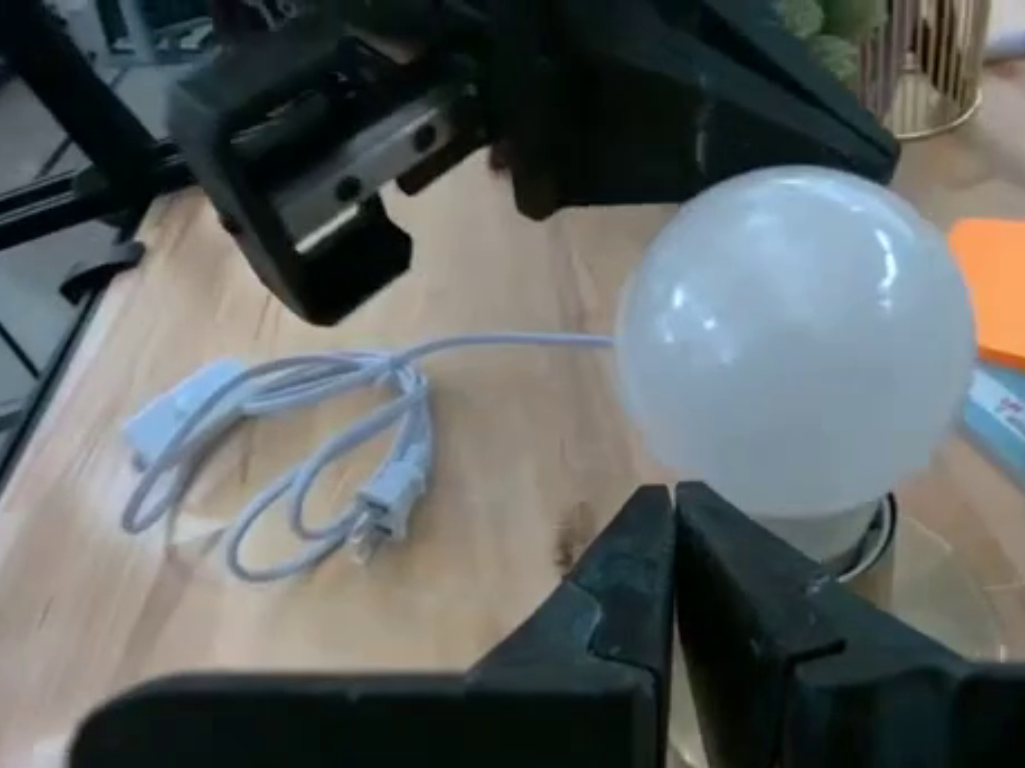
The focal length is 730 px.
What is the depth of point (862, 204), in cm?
11.8
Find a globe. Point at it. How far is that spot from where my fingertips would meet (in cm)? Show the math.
Where the fingertips would meet: at (675, 528), depth ≈ 10.9 cm
Globe: at (800, 336), depth ≈ 11.1 cm
Forward = object depth - fingertip depth = 11.1 - 10.9 = 0.2 cm
Right of the fingertips ≈ 1.9 cm
Down from the fingertips ≈ -2.9 cm
Distance = sqrt(forward^2 + right^2 + down^2) = sqrt(0.2^2 + 1.9^2 + (-2.9)^2) = 3.5 cm
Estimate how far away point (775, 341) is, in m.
0.111
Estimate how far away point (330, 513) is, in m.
0.300
